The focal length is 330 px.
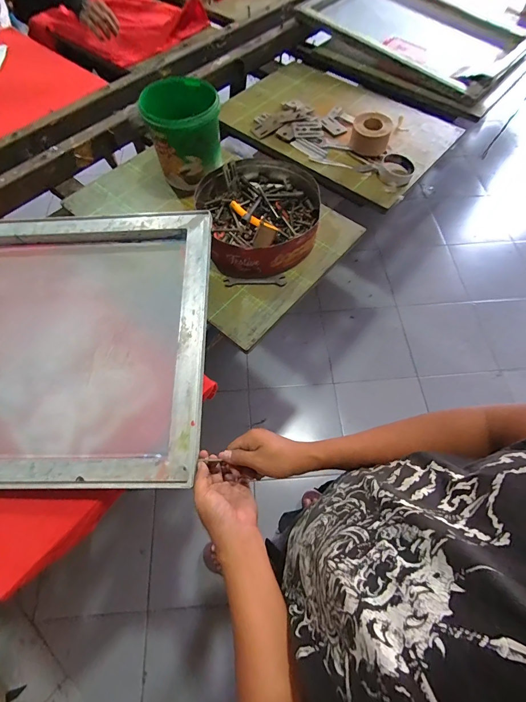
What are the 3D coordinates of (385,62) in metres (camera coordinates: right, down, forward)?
(0.379, -0.894, 1.022)

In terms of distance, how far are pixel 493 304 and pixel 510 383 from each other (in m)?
0.426

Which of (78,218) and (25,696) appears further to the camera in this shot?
(25,696)

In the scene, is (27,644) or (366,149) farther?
(27,644)

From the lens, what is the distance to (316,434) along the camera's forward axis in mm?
1469

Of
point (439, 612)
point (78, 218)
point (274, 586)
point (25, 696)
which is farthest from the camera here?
point (25, 696)

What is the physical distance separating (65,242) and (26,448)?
1.211 ft

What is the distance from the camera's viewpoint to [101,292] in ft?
1.931

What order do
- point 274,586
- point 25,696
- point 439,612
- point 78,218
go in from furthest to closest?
point 25,696
point 78,218
point 274,586
point 439,612

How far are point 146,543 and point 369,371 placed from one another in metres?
1.174

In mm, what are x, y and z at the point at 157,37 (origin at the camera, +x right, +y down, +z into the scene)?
(-356, -1060, 1114)

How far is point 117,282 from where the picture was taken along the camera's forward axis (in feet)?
1.942

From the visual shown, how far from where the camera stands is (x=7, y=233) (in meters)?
0.619

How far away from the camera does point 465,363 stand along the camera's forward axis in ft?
5.143

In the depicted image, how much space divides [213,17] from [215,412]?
1.495m

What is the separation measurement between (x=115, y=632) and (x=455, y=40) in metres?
2.348

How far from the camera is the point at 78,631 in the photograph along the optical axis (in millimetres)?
1125

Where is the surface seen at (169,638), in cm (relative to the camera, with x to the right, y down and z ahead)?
(-32.0, 98.6, 112.9)

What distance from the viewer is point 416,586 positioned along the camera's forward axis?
0.725 ft

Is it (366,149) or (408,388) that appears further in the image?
(408,388)

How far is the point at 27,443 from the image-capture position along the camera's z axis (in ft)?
1.672

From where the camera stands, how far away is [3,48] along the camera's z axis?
105.3cm

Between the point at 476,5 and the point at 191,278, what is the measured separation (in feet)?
5.702
